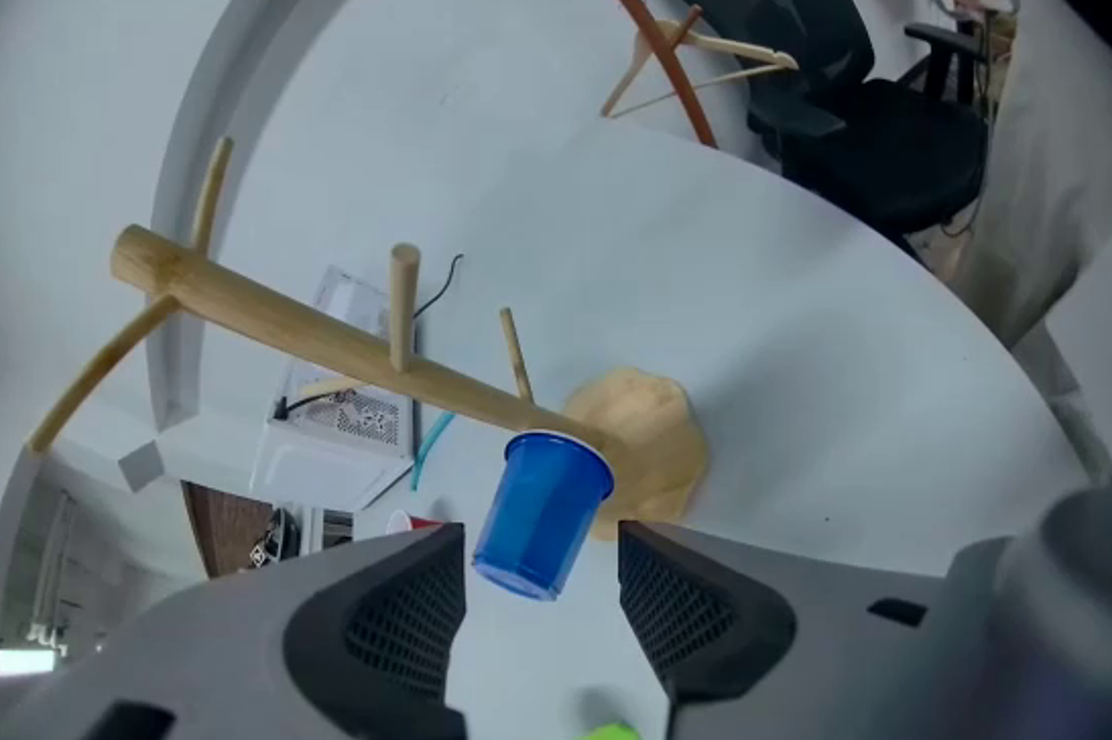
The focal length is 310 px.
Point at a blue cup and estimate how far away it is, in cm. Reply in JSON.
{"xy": [543, 515], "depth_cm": 14.4}
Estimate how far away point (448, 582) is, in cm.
7.7
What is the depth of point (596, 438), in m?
0.24
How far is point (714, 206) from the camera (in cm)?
29.0
